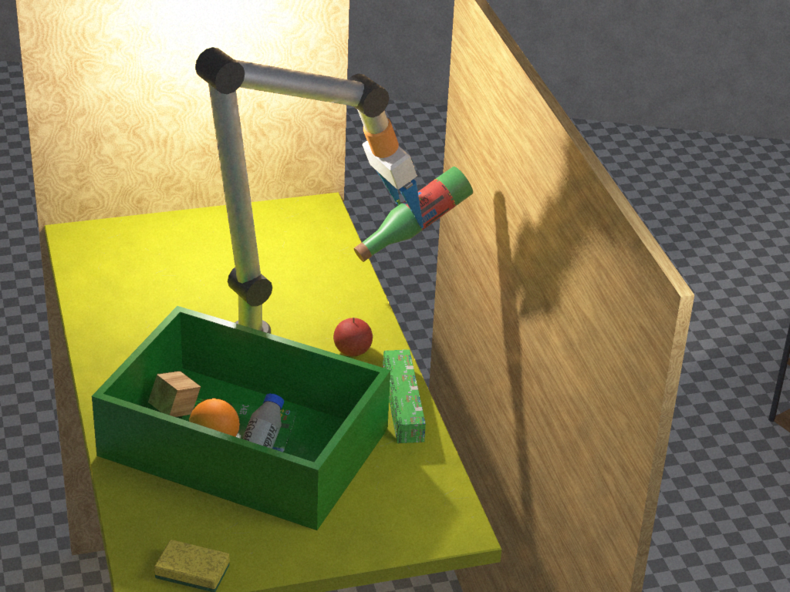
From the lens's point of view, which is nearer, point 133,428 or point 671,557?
point 133,428

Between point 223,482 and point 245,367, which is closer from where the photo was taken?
point 223,482

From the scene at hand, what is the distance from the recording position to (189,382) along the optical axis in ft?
8.73

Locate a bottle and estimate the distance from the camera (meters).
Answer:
(430, 210), 2.925 meters

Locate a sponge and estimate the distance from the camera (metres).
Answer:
(192, 566), 2.389 metres

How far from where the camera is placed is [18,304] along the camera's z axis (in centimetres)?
434.5

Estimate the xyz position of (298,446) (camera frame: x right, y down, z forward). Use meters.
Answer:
(-0.152, 0.237, 2.640)

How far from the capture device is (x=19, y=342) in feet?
13.83

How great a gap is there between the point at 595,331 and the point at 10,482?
1721mm

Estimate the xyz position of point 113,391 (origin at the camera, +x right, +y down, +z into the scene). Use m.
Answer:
(-0.431, 0.147, 2.576)

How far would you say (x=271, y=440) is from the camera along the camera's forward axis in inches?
101.32

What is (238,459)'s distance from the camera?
2.48 m

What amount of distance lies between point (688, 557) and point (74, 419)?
4.476 feet

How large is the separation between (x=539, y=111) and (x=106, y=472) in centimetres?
89.9

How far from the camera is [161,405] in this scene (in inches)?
104.16

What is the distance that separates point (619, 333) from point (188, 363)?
73.2 centimetres

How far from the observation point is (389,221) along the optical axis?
2921 mm

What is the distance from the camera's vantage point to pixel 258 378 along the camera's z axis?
8.954 ft

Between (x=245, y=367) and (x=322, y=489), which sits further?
(x=245, y=367)
